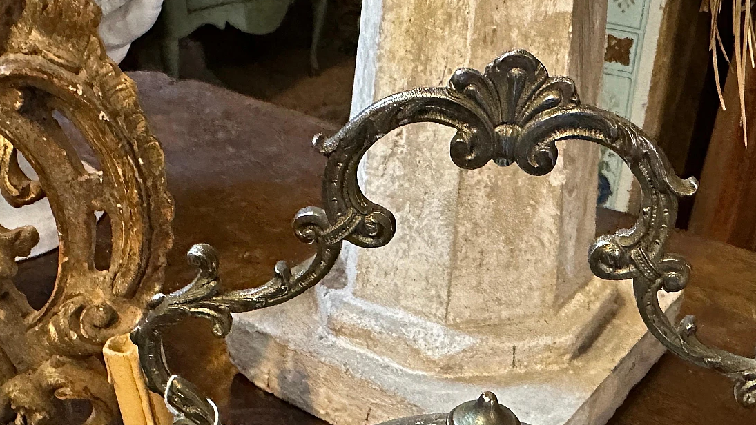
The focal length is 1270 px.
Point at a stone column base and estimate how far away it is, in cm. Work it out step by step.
Position in the image: (404, 392)
Endpoints: (231, 357), (641, 378)
Apparent span = √((641 − 231)² + (378 − 357)²) = 411 px
True span ≈ 21.0 cm
Depth = focal length × true span ÷ apparent span = 1270 × 21.0 ÷ 411 = 64.9 cm
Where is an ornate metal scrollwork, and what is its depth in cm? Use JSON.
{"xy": [633, 252], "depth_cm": 39.0}
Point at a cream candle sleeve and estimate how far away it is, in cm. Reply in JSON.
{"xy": [137, 399], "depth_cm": 51.6}
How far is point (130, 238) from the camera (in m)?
0.565
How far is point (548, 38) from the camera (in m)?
0.560
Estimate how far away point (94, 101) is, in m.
0.535
